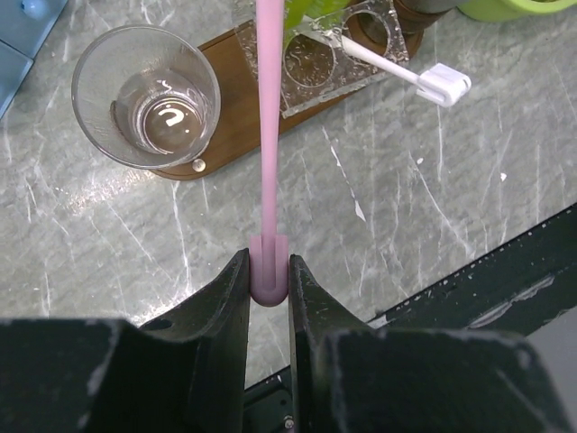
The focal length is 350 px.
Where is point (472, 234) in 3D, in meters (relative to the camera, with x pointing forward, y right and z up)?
(0.403, 0.213, -0.019)

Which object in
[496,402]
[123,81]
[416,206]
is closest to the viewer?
[496,402]

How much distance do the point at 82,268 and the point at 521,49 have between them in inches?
20.48

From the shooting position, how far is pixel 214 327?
0.072m

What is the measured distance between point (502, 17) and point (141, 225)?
408 millimetres

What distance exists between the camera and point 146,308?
0.348 m

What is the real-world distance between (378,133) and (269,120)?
9.66 inches

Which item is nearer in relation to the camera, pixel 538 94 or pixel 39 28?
pixel 39 28

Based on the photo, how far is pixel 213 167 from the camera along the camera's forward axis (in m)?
0.321

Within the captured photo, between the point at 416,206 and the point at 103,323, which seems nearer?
the point at 103,323

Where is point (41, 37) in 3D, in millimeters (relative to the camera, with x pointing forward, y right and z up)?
(305, -214, 158)

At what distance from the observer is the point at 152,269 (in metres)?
0.346

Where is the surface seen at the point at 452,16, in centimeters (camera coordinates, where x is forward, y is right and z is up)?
(37.5, 17.7, 21.7)

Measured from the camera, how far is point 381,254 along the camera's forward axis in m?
0.386

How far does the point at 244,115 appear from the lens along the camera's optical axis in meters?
0.322

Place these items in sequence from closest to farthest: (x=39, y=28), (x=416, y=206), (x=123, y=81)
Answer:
(x=123, y=81) → (x=39, y=28) → (x=416, y=206)

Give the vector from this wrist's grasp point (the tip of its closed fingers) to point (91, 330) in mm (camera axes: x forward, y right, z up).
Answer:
(-115, -13, 7)

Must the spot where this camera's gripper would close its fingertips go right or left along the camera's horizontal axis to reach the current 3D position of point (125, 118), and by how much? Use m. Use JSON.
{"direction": "left", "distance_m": 0.113}

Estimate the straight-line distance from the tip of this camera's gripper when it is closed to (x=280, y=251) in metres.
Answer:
0.013

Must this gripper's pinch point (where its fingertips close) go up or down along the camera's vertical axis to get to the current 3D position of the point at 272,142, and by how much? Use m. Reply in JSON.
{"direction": "up", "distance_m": 0.051}

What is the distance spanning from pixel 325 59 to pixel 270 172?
14.3 centimetres

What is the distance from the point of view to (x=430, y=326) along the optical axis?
1.318 ft

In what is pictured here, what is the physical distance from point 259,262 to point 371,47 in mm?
209

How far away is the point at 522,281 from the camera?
0.418m

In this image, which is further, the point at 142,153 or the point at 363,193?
the point at 363,193

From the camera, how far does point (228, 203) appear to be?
0.352 metres

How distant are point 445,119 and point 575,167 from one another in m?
0.182
